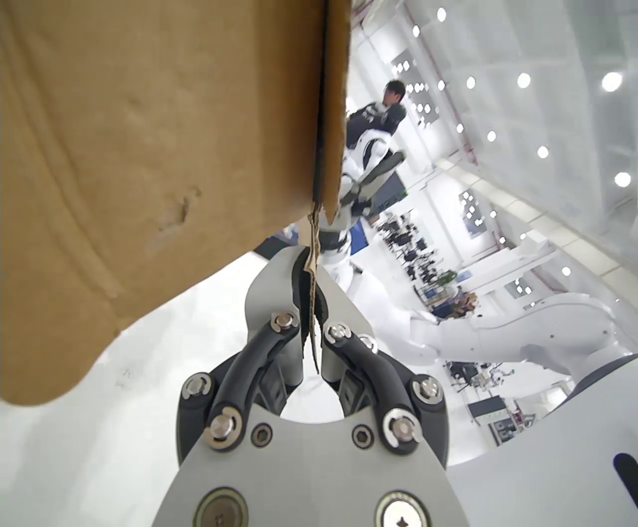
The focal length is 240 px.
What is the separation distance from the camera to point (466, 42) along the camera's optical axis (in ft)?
16.013

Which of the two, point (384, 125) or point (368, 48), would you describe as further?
point (368, 48)

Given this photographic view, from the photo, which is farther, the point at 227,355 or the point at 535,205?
the point at 535,205

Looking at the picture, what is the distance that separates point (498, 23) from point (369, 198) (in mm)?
6937

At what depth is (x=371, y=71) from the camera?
6349 millimetres

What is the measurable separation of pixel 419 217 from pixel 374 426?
7564 mm

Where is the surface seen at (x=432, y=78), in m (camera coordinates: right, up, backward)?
(3.293, 5.168, -6.130)

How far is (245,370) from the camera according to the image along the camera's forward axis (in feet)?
0.240

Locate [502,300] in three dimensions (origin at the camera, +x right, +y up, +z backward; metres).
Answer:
(5.335, -0.857, -6.430)

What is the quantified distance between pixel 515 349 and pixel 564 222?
7618 millimetres

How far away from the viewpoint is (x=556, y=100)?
12.962 feet

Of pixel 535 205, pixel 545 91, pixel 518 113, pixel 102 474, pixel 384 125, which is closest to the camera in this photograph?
pixel 102 474

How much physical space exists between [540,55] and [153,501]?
6880mm

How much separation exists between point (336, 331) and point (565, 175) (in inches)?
291.24

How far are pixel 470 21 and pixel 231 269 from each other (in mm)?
7430

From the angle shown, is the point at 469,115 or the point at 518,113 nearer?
the point at 518,113

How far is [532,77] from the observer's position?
4.104 m

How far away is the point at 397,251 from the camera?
6.592 m

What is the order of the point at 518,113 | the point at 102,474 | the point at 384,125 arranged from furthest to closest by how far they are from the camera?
the point at 518,113 → the point at 384,125 → the point at 102,474

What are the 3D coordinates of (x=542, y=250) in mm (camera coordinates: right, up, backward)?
(5698, 471, -5553)

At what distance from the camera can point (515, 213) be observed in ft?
19.295

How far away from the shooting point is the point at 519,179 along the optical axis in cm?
587.5

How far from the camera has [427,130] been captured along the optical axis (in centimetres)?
680.9
